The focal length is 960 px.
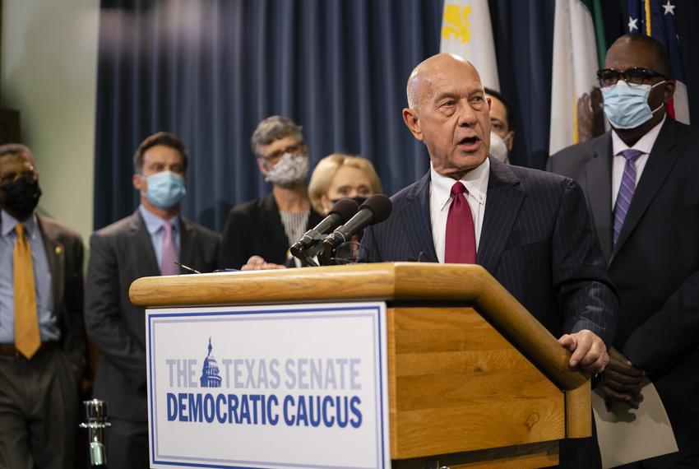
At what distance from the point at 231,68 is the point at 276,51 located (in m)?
0.35

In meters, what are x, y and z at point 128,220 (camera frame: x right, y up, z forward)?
(-1.08, 0.07, 4.68)

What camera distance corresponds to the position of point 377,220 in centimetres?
203

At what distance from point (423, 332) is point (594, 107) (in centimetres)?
293

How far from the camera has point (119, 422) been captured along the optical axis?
4.32m

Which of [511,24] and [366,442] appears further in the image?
[511,24]

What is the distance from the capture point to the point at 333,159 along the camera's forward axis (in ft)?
14.5

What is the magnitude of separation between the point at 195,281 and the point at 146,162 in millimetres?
3084

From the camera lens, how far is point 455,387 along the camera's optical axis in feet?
5.69

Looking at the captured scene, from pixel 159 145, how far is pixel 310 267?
129 inches

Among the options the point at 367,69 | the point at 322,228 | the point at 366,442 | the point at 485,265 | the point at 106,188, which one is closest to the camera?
the point at 366,442

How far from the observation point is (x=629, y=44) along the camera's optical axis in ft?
11.8

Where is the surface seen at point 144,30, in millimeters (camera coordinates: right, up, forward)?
(-1304, 1293, 6082)

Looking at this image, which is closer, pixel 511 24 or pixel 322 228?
pixel 322 228

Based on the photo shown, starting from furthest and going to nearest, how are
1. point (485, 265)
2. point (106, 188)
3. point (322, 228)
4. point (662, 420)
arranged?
point (106, 188), point (662, 420), point (485, 265), point (322, 228)

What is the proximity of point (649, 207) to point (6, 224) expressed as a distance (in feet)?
10.2

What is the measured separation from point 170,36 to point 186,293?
4.38 m

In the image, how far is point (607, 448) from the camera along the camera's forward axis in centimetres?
317

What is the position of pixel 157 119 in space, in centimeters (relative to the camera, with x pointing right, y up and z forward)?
(-120, 72, 600)

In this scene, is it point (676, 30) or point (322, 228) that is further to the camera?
point (676, 30)

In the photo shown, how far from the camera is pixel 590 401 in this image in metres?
2.01

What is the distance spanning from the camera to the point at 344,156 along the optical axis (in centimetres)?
445

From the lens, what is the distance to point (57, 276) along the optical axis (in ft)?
15.9
